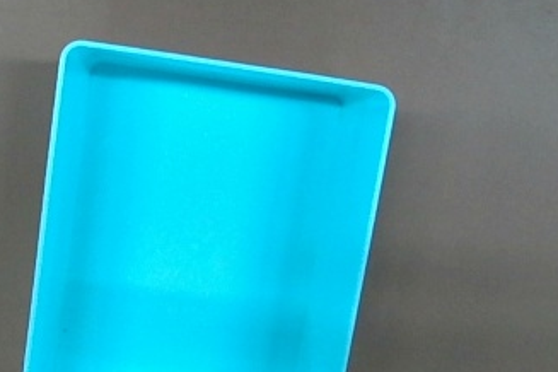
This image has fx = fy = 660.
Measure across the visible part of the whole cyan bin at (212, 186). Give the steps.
Real span ≈ 24.1 cm
Edges: (40, 249), (360, 289)
Apparent span = √((360 − 40)² + (289 − 249)²) = 322 px
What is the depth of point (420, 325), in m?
0.59
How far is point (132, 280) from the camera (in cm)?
58.1
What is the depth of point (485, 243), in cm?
58.4
